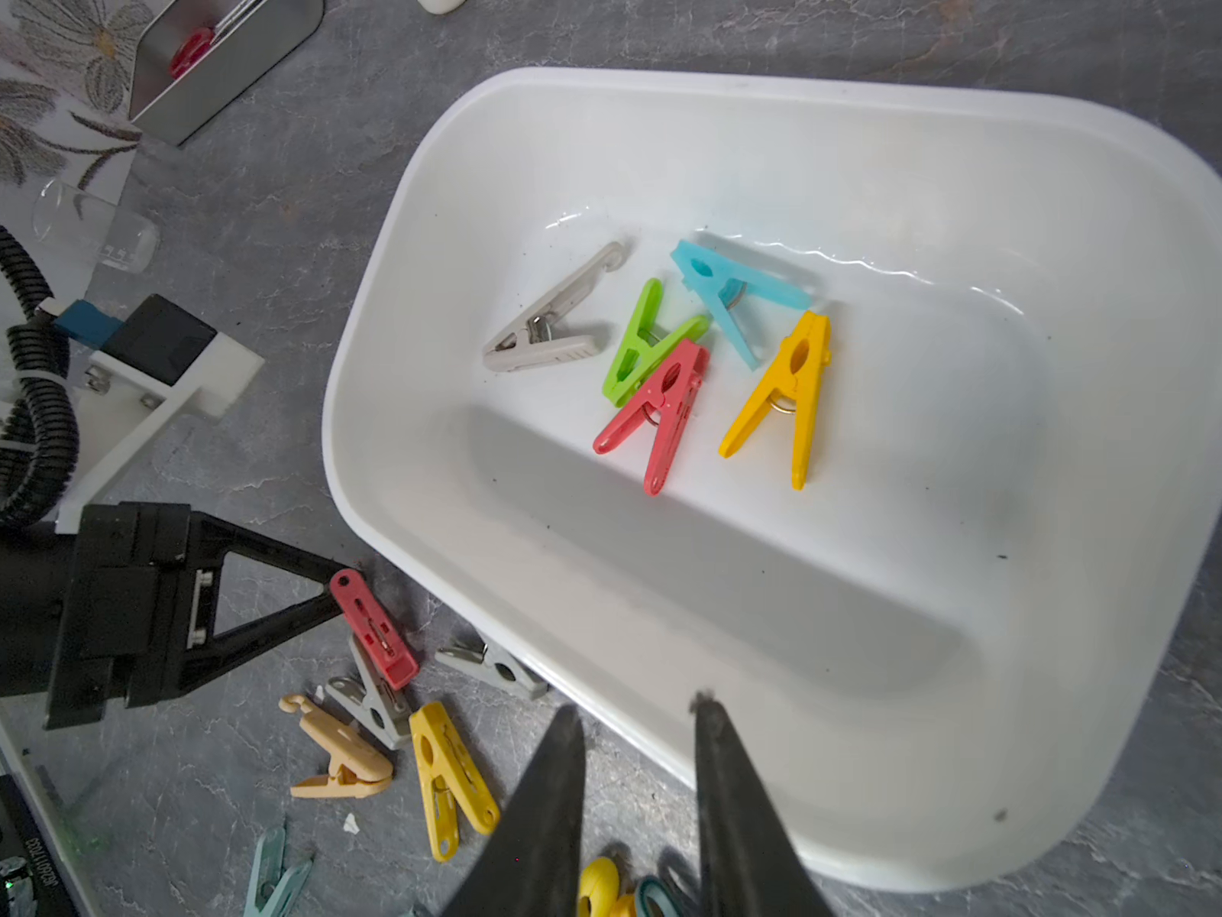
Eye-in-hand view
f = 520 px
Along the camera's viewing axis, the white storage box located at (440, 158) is 19.7 cm out.
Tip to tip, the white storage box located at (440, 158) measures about 24.3 cm.
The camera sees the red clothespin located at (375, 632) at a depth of 24.1 cm.
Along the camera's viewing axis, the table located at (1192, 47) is 15.3 cm out.
